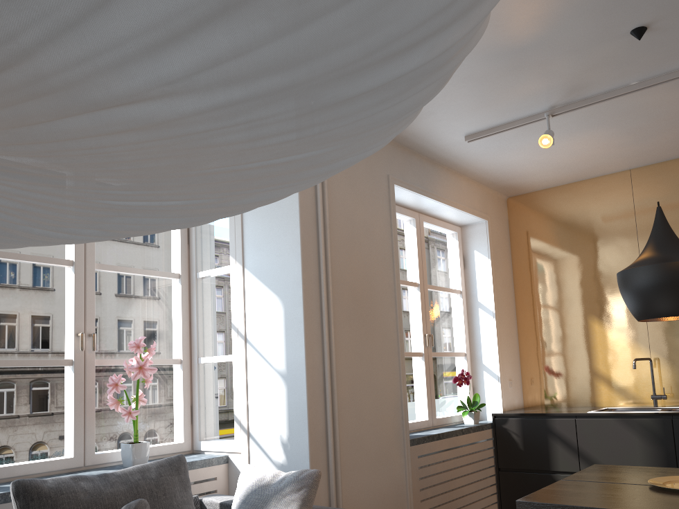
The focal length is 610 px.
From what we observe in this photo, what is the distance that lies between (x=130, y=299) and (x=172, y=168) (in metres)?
52.9

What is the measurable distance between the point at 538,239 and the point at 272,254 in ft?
9.56

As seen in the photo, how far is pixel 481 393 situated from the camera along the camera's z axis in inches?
199

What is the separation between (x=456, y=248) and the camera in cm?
1531

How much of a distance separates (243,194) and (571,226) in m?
4.90

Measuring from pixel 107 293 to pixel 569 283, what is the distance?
163 feet

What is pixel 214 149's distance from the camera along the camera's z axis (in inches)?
25.6

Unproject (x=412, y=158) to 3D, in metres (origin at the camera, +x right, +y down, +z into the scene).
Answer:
(0.52, -0.67, 4.41)

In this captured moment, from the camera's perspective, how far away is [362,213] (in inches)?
150

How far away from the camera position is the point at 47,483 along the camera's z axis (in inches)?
95.5

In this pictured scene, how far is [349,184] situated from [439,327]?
50056 millimetres

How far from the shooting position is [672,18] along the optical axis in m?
2.91

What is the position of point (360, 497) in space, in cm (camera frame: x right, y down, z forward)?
(12, 137, 335)

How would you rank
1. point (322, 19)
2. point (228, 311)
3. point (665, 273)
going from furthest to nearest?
point (228, 311), point (665, 273), point (322, 19)

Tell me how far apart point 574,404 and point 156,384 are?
159 ft

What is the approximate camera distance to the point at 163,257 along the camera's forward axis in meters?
52.2

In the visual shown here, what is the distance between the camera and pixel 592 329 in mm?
5027

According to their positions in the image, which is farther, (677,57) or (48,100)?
(677,57)

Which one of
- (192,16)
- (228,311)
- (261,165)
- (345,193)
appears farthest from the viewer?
(228,311)

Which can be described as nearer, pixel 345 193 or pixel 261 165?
pixel 261 165

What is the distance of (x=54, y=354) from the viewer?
47.6 m

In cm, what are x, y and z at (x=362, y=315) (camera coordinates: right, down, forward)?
(13, 36, 364)
